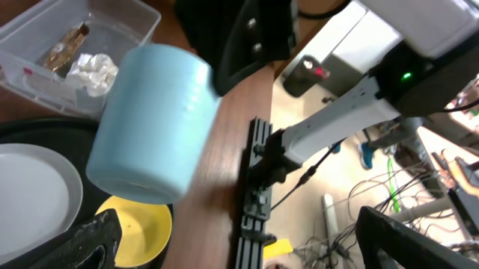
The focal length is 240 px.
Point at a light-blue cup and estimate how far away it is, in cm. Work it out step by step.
Pixel: (163, 98)
Edges: (129, 200), (181, 49)
Size in the image = √((181 - 129)² + (200 - 49)²) = 160 px
Actual size ≈ 9.9 cm
Distance = focal length · actual size / size in the image = 240 · 9.9 / 160 = 14.8 cm
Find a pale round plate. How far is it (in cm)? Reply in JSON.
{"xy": [40, 179], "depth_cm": 39.4}
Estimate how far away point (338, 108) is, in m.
0.398
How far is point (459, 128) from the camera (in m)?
2.428
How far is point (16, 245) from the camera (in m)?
0.342
